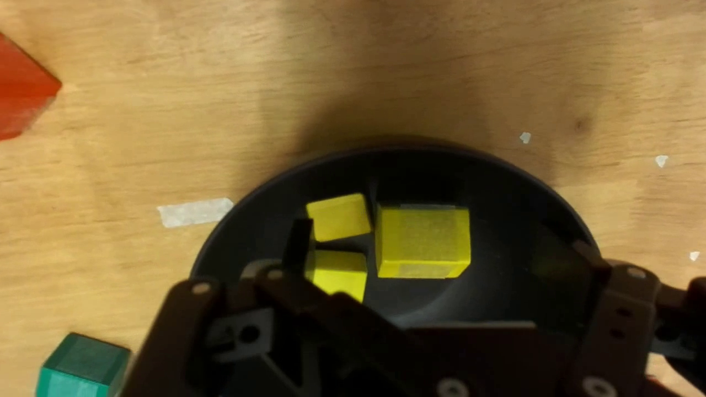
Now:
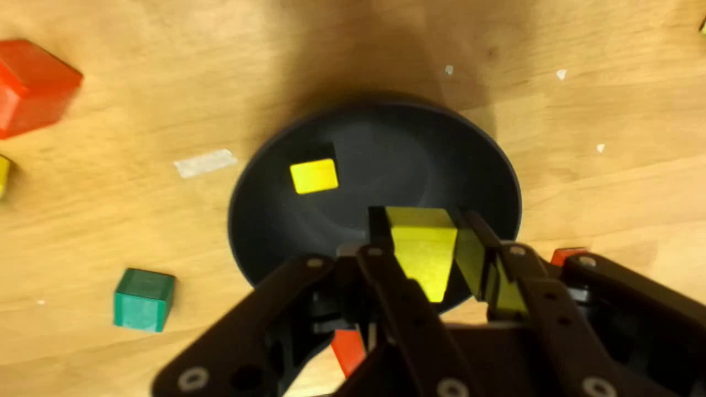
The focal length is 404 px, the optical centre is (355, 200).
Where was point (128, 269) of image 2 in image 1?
[70, 334]
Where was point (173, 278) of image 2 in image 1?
[127, 352]
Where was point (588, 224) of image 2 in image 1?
hidden
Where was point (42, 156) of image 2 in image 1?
out of view
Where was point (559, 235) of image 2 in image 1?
hidden
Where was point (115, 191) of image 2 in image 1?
[74, 234]
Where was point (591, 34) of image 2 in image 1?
[705, 118]
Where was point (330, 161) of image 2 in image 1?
moved
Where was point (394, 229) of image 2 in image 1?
moved
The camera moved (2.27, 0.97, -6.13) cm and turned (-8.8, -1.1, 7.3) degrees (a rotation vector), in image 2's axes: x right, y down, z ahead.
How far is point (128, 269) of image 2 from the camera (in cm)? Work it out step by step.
Match in image 1: (70, 334)
Lens distortion: small
Corrected for the turn = (70, 334) rotated by (8.8, 1.1, -7.3) degrees = (108, 299)
Shift in y = 299 - 269 = 30 px
Pixels from centre = 299 - 200 = 99 px
Depth = (focal length * move down - pixels from centre * move ahead) / shift = (404 * 0.97 - 99 * (-6.13)) / 30 = (391.88 - (-606.87)) / 30 = 998.75 / 30 = 33.3 cm
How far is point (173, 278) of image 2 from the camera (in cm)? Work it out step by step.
Match in image 1: (127, 352)
Lens distortion: small
Corrected for the turn = (127, 352) rotated by (8.8, 1.1, -7.3) degrees = (164, 309)
Shift in y = 309 - 278 = 31 px
Pixels from centre = 309 - 200 = 109 px
Depth = (focal length * move down - pixels from centre * move ahead) / shift = (404 * 0.97 - 109 * (-6.13)) / 31 = (391.88 - (-668.17)) / 31 = 1060.05 / 31 = 34.2 cm
